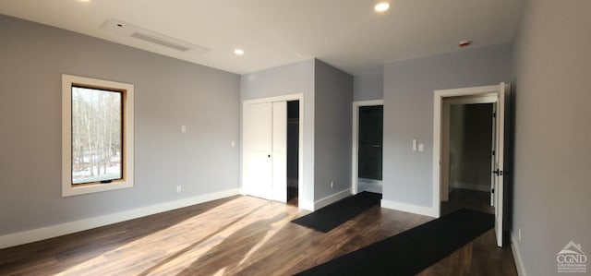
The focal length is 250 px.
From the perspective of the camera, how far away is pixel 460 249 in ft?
9.50

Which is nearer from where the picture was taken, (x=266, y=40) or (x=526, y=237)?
(x=526, y=237)

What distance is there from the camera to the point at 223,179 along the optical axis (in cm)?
519

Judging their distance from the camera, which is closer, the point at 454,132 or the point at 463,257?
the point at 463,257

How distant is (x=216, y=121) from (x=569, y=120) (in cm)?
486

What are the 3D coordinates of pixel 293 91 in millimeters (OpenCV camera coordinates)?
(-43, -860, 4609)

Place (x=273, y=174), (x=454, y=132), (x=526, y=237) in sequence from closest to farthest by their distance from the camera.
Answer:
(x=526, y=237), (x=273, y=174), (x=454, y=132)

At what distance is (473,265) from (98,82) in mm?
5211

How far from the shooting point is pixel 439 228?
11.6ft

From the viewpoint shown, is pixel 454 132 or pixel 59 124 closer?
pixel 59 124

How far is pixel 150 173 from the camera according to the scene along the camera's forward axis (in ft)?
13.5

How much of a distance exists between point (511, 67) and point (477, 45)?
53 cm

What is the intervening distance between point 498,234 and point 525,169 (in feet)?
3.65

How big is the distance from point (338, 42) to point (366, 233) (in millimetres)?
2712

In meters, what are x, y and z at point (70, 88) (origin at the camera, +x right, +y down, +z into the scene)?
(-3.00, -0.66, 3.29)

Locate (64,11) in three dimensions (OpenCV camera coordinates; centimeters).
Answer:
(-258, -141, 276)

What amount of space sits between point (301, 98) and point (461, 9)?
2.58 meters

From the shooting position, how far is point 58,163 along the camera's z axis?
3.22 m

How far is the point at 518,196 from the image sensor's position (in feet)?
8.87

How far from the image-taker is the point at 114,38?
351 centimetres

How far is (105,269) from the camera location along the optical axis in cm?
245

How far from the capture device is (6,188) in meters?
2.88

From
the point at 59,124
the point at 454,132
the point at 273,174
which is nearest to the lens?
the point at 59,124
